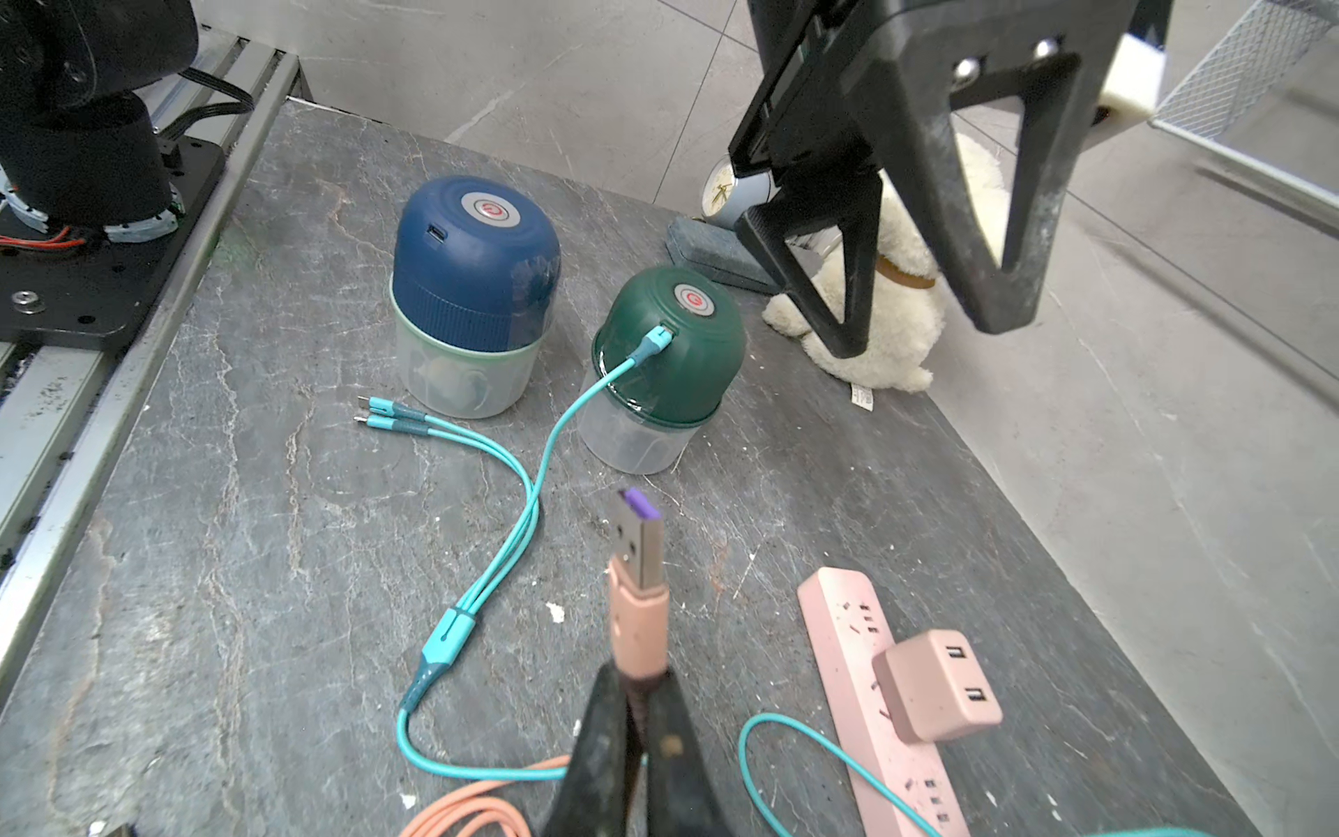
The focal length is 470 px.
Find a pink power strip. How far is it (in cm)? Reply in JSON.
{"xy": [839, 602], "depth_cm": 28.9}
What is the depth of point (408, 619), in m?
0.218
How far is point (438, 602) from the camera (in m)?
0.227
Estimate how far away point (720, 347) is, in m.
0.256
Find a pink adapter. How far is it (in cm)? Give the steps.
Location: (909, 692)
Endpoints: (848, 752), (954, 631)
Span in the image = √((954 − 848)² + (752 − 631)²) = 161 px
Physical span ≈ 8.2 cm
Depth = focal length × physical span ÷ span in the image = 470 × 8.2 ÷ 161 = 23.9 cm
